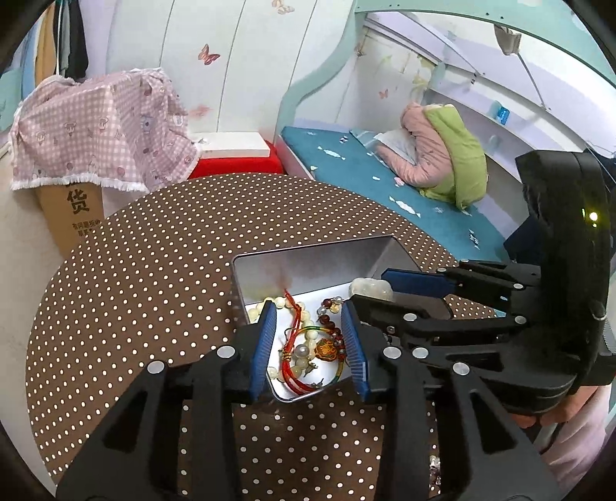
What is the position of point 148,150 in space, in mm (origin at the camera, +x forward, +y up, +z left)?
(827, 442, 725)

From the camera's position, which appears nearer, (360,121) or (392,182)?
(392,182)

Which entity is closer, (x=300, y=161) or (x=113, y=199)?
(x=113, y=199)

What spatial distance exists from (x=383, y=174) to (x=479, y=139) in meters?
0.82

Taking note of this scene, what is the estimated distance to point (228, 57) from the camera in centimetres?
93.3

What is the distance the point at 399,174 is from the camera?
124.3 cm

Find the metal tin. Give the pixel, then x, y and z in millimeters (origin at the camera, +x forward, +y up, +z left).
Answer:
[308, 258], at (176, -8, 0)

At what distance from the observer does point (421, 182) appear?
45.06 inches

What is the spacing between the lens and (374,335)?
8.6cm

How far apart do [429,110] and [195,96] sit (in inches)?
52.73

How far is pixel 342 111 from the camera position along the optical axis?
1.44 meters

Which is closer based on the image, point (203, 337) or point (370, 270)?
point (203, 337)

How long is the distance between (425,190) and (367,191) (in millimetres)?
420

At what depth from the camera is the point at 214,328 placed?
173 millimetres

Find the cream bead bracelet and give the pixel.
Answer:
(277,305)

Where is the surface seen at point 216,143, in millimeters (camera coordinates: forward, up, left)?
(1120, 566, 491)

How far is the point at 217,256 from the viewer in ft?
0.74

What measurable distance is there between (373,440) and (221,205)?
0.30 meters

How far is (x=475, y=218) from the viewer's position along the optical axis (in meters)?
1.21
